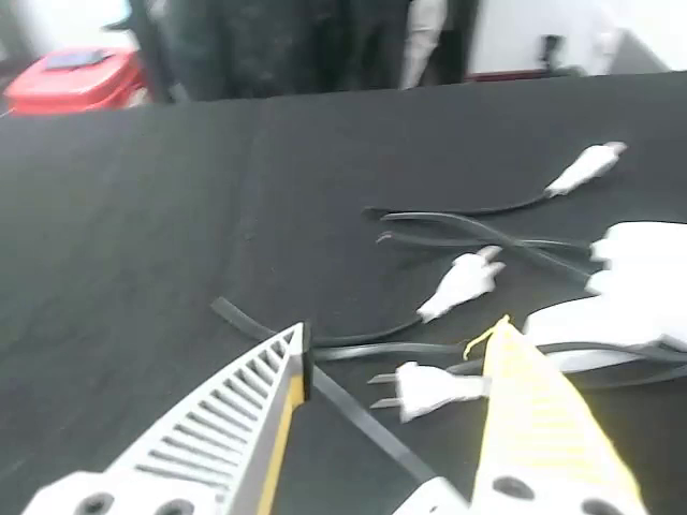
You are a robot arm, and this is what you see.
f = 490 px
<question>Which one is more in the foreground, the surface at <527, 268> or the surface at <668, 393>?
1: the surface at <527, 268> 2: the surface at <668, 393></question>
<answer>2</answer>
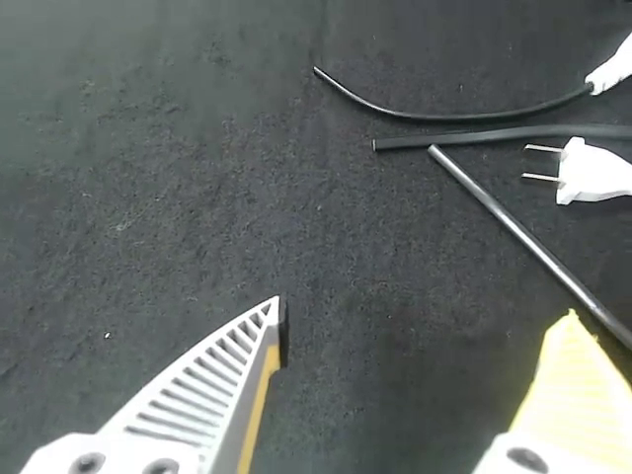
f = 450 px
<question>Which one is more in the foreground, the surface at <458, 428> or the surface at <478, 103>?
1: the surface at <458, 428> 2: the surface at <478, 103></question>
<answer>1</answer>
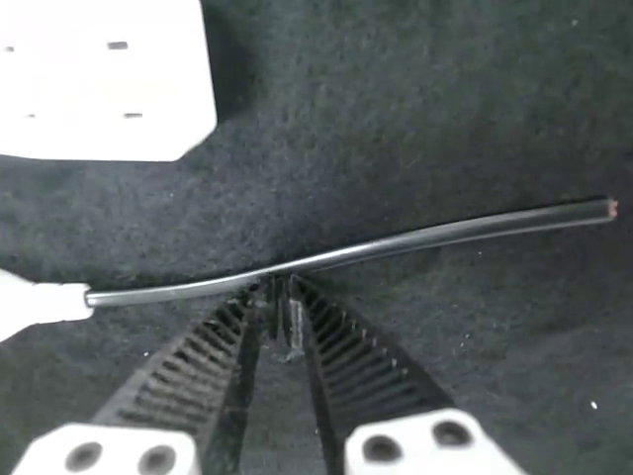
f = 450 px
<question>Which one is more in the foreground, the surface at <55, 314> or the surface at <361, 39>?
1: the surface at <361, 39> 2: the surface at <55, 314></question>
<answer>1</answer>
